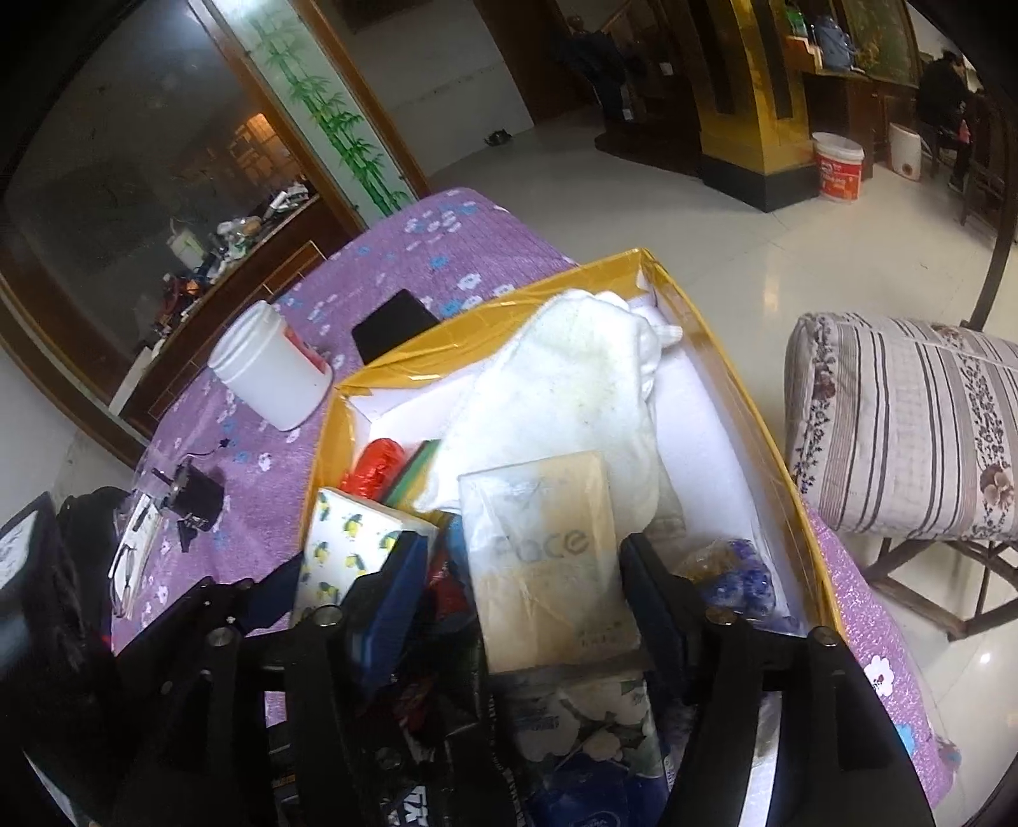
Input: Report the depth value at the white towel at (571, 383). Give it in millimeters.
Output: ~143 mm.
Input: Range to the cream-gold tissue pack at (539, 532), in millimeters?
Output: ~117 mm.
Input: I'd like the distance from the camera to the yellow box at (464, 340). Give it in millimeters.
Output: ~247 mm.
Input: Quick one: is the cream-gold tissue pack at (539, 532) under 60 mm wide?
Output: Yes.
